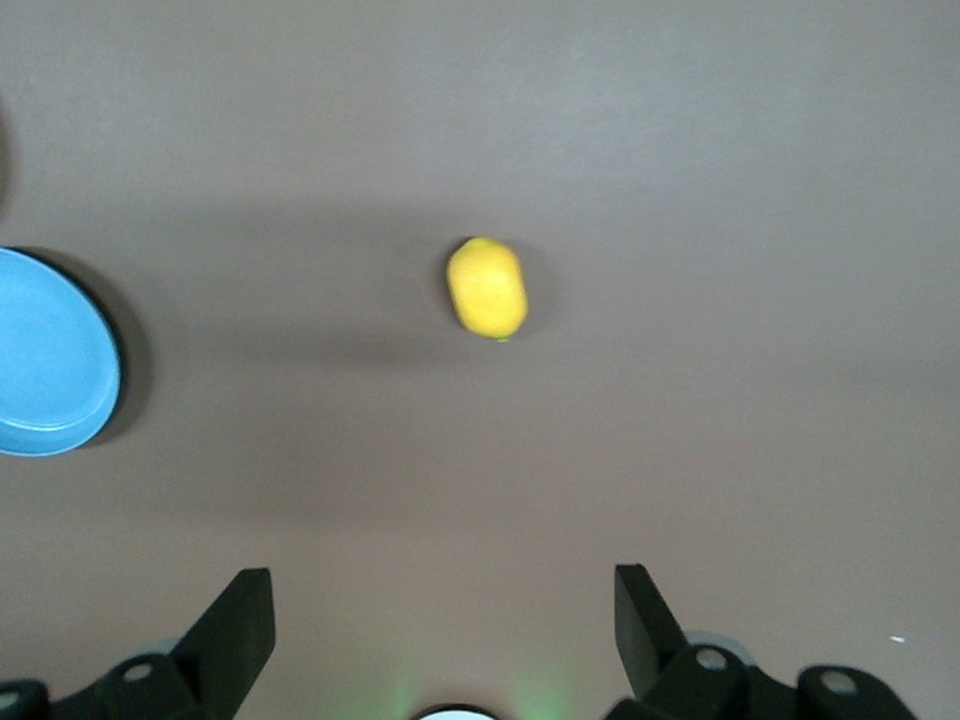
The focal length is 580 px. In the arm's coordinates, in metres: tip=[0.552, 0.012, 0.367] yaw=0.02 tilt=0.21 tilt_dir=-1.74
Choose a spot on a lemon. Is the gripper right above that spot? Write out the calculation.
Lemon: at (485, 276)
Where the gripper would land: (481, 309)
Error right in the picture ≈ 0.003 m
Error up in the picture ≈ 0.027 m
Picture right, in the arm's axes = (cos(yaw), sin(yaw)) = (cos(0.02), sin(0.02)) = (1.000, 0.020)
Picture up, in the arm's axes = (-sin(yaw), cos(yaw)) = (-0.020, 1.000)
Move = error right * picture right + error up * picture up = 0.003 * (1.000, 0.020) + 0.027 * (-0.020, 1.000) = (0.002, 0.027) m
New position = tip + move = (0.552, 0.012) + (0.002, 0.027) = (0.554, 0.039) m
Distance to move = sqrt(0.002^2 + 0.027^2) = 0.027 m
Lined up (within 0.02 m)? 0.027 >= 0.02, so no
